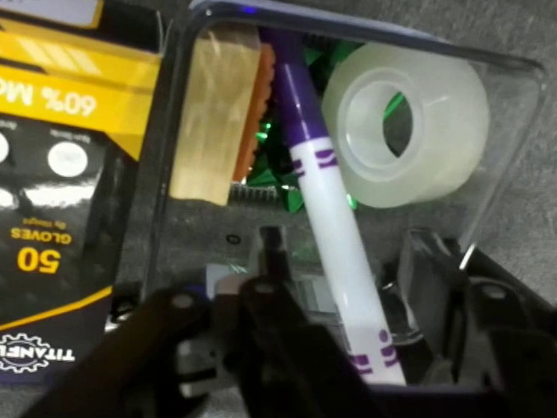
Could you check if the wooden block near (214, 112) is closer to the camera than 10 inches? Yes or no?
yes
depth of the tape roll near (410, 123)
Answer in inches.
7.1
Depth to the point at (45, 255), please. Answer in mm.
171
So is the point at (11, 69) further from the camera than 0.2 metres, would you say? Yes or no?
no
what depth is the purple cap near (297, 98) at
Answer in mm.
183
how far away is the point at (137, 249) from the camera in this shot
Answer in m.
0.249
